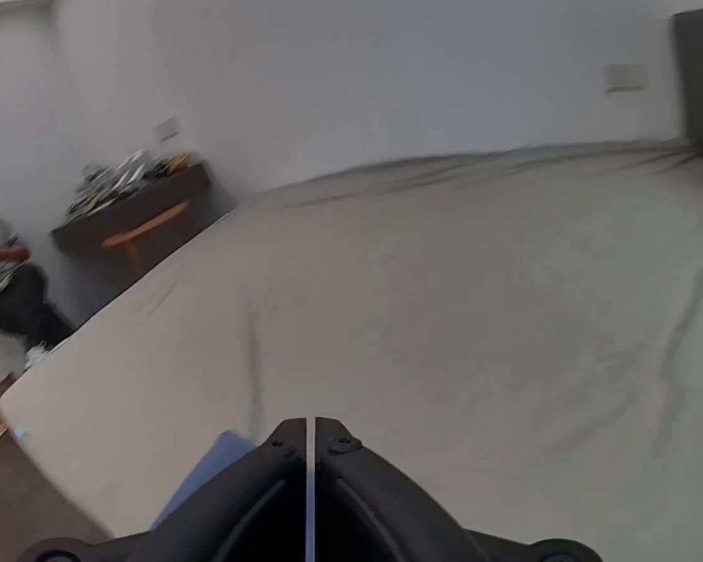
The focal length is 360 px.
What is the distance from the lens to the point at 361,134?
1414 millimetres

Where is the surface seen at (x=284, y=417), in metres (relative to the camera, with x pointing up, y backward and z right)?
(-0.181, -0.447, -0.085)

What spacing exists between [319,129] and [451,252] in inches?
39.85

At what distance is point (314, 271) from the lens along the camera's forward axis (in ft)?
2.610

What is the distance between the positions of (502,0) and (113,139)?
89.08 inches

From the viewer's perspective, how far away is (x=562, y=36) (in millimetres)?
955

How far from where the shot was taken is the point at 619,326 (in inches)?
16.33

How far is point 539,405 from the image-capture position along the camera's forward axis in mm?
362

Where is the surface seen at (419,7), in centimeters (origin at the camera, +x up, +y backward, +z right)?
(100.2, -106.4, 28.3)

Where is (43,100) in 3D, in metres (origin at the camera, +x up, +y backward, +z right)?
(1.181, -1.525, -1.952)

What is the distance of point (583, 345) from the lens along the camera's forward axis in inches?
16.21

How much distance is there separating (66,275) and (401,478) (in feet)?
8.019

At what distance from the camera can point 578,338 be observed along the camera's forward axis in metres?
0.426

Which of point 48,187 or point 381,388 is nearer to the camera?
point 381,388

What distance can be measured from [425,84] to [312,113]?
0.494m

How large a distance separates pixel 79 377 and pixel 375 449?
0.691m

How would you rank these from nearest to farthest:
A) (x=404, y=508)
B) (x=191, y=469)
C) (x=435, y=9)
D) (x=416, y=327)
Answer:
(x=404, y=508), (x=191, y=469), (x=416, y=327), (x=435, y=9)

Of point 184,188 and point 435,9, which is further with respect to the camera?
point 184,188

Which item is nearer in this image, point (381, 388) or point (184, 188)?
point (381, 388)

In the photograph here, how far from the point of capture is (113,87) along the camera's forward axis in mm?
1617

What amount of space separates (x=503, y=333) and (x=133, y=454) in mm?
568

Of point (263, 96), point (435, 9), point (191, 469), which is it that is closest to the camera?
point (191, 469)

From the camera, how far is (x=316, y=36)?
1.228m
